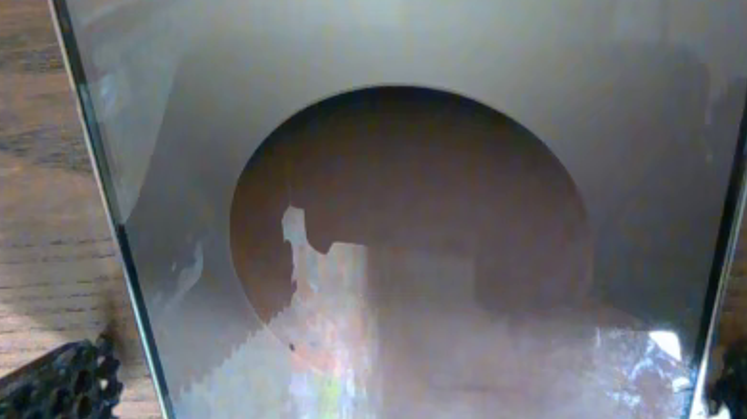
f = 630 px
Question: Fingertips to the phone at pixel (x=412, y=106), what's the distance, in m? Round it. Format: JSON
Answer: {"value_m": 0.05}

